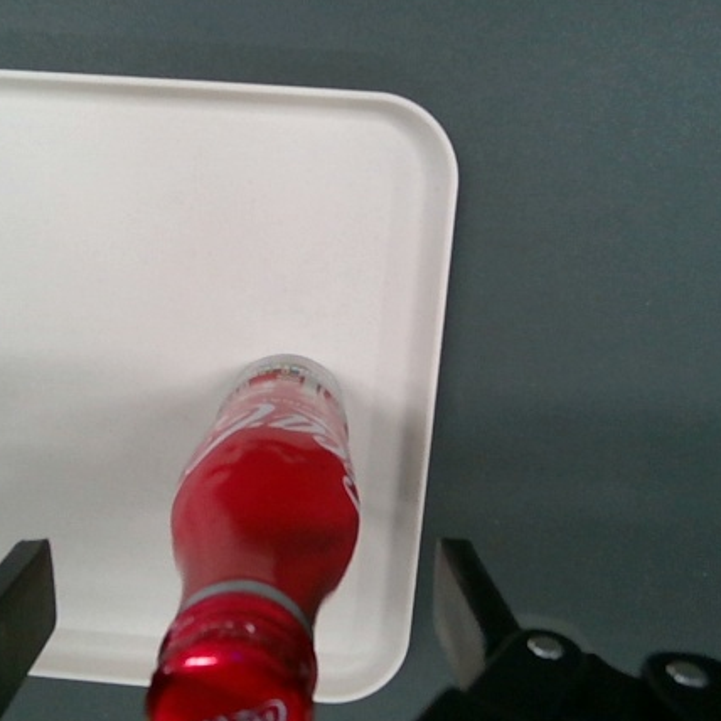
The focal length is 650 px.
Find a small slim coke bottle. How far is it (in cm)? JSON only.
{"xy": [265, 504], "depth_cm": 15.1}
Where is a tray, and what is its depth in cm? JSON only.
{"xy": [10, 282], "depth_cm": 28.1}
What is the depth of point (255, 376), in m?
0.258
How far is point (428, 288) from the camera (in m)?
0.273
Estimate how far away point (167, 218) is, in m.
0.275
